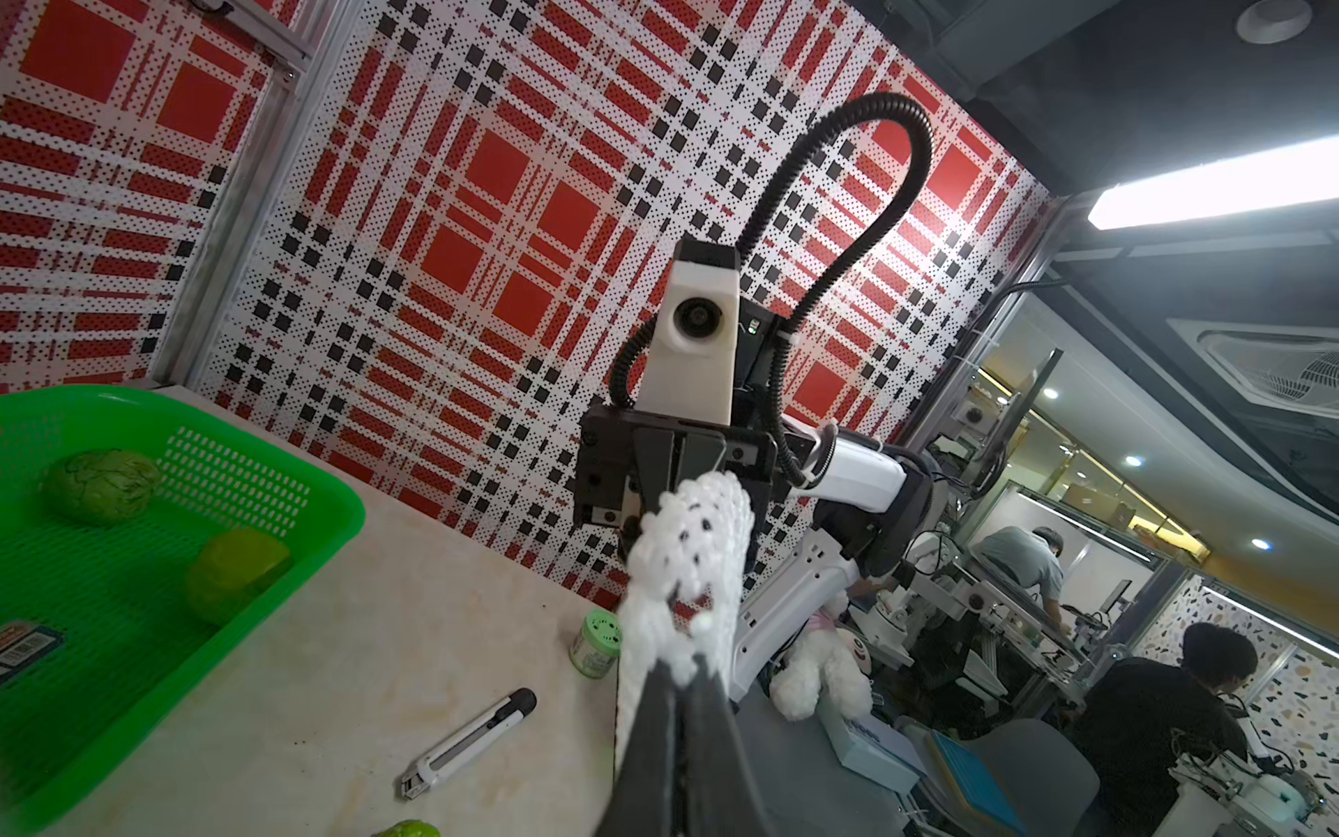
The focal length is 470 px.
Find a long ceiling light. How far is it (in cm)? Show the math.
Location: (1217, 181)
Edges: (1211, 163), (1219, 216)
Size in pixels = √((1219 - 1211)² + (216 - 163)²) = 54 px
Actual size ≈ 5.9 cm
Distance from the camera = focal length × actual size / size in pixels = 470 × 5.9 / 54 = 51.4 cm
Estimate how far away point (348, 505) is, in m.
0.495
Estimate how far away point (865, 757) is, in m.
0.779
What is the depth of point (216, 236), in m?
0.630
